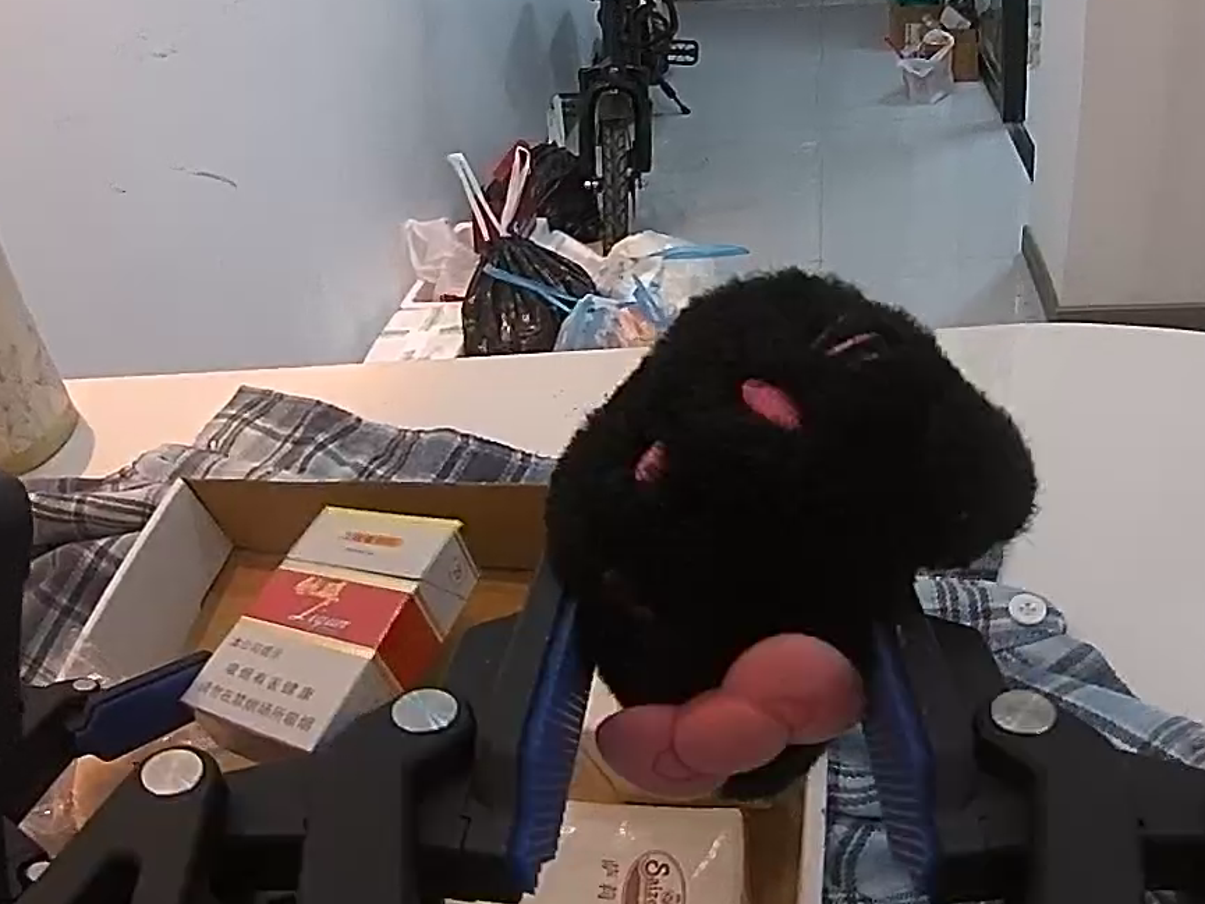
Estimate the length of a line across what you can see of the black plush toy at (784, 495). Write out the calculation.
Real size: about 6.0 cm
Endpoints: (613, 693), (928, 332)
Size in pixels = sqrt((928 - 613)^2 + (693 - 332)^2) = 479 px
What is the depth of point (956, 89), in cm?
258.0
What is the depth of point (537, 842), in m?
0.068
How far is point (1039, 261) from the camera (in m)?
1.620
